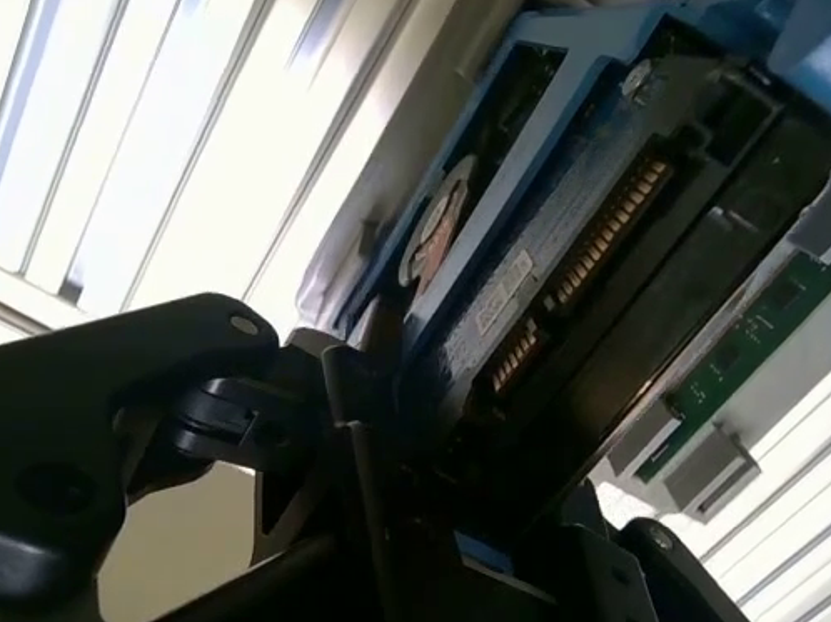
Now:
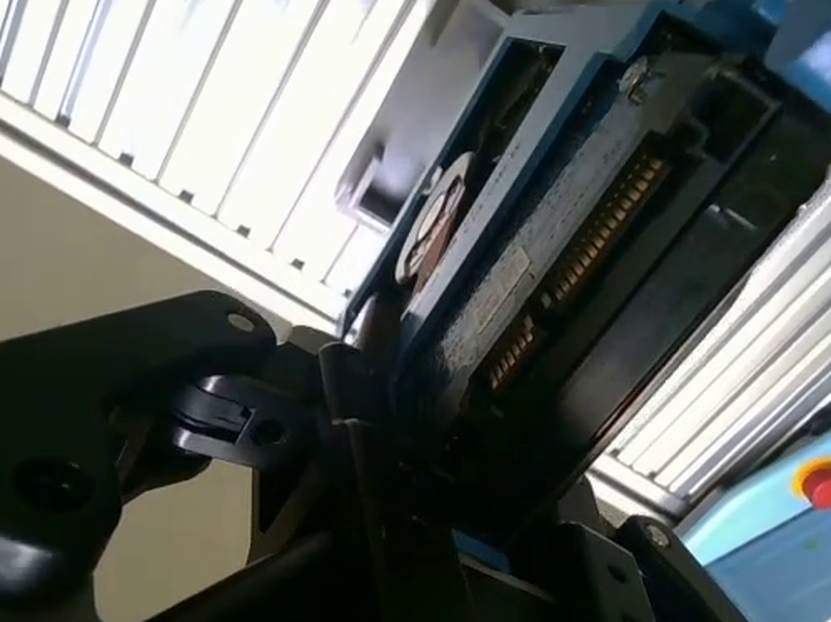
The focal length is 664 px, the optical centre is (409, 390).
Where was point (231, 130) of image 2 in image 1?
[127, 199]
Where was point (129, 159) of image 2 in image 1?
out of view
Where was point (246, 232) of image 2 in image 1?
hidden
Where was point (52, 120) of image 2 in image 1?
out of view
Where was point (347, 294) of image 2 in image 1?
hidden
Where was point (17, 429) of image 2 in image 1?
on the gripper
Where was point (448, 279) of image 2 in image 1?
moved
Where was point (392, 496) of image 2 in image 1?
on the gripper
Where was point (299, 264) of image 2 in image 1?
hidden
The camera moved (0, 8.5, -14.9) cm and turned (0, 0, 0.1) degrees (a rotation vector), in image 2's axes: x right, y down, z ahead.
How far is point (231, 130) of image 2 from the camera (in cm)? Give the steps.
Same point in image 1: (127, 199)
Lens distortion: small
Corrected for the turn = (127, 199) rotated by (0, 0, -0.1) degrees = (127, 199)
Disparity in x = 127 - 231 = -104 px
Pixels from centre = 127 - 409 = -282 px
Depth = (focal length * move right - pixels from centre * move ahead) / disparity = (664 * 0 - (-282) * (-14.9)) / (-104) = (0 - 4201.8) / (-104) = -4201.8 / (-104) = 40.4 cm
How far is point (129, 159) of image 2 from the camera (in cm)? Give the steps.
Same point in image 1: out of view, so can't triangulate
Depth ~ 41.1 cm
